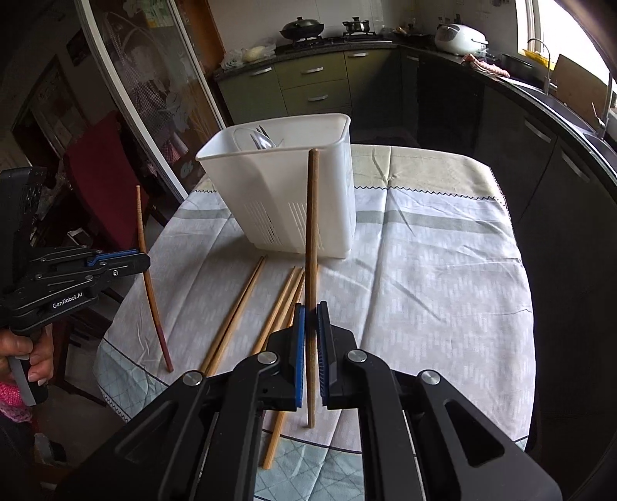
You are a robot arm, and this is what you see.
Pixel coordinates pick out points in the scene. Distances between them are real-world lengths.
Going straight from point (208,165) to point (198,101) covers 129.3 cm.
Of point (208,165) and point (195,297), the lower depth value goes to point (208,165).
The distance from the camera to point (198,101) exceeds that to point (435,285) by 82.2 cm.
